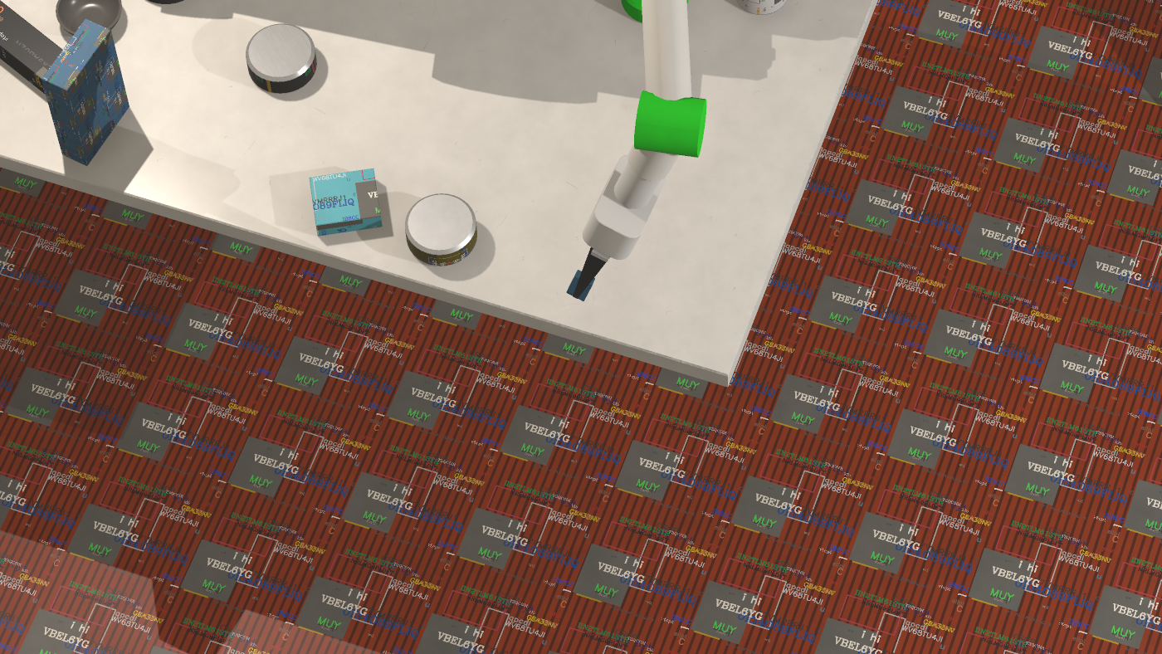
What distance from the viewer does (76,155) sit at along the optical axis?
453.8 cm

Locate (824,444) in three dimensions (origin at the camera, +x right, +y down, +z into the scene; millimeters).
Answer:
(326, 157, 5024)

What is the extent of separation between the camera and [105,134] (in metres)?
4.560

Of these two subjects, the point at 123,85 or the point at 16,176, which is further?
the point at 16,176

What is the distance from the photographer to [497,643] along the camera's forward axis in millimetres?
4893

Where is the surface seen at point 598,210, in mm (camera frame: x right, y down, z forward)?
(20, -128, 4129)

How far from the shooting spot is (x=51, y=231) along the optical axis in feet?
17.128

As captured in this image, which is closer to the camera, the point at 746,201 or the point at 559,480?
the point at 746,201

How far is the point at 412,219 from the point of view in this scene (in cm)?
445.9

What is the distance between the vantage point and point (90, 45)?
4433mm

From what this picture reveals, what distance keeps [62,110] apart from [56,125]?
0.049 meters

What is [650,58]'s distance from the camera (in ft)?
13.319

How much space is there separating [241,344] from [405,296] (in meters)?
0.235

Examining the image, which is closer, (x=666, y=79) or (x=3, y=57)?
(x=666, y=79)

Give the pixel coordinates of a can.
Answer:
(441, 229)

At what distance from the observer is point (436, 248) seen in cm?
443.8

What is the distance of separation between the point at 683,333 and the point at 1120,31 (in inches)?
47.45

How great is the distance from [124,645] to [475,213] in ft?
2.723
